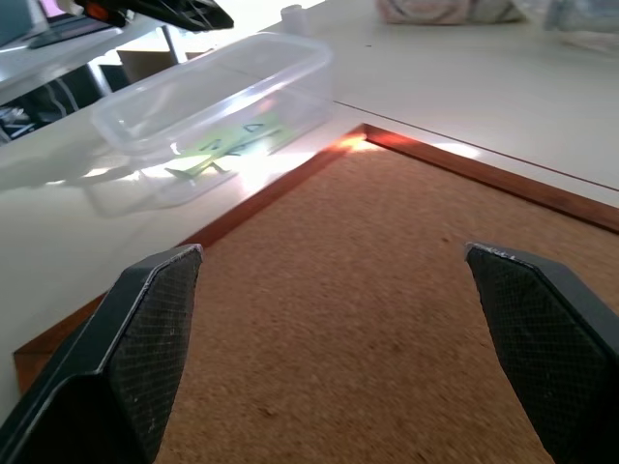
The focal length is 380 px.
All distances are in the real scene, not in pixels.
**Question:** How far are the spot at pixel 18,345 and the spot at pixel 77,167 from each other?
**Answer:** 239 mm or so.

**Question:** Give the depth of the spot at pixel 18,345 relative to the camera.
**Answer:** It's about 237 mm away.

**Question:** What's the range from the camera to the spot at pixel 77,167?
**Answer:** It's about 417 mm away.

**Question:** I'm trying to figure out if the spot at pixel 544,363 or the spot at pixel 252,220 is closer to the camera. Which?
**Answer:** It's the spot at pixel 544,363.

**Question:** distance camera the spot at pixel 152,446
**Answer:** 64 mm, roughly.

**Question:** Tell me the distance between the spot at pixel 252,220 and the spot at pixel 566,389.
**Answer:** They're about 223 mm apart.

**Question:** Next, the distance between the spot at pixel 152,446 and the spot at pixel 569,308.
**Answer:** My estimate is 75 mm.

